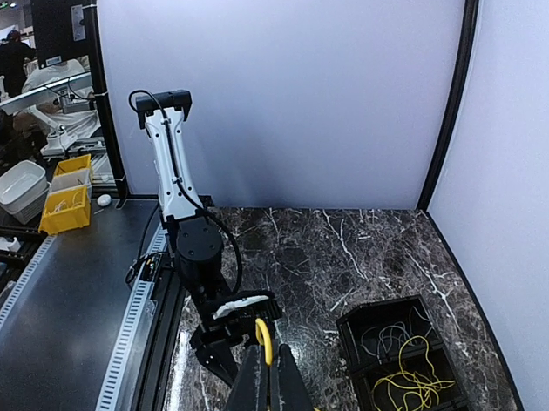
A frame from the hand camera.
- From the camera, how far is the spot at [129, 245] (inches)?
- 29 inches
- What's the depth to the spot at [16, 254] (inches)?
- 25 inches
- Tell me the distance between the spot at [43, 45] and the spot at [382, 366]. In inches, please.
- 45 inches
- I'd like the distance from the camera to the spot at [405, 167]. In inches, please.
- 35 inches
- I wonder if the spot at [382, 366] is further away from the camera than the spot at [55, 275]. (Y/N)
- N
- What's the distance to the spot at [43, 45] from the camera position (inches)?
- 24 inches
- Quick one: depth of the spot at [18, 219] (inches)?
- 39 inches
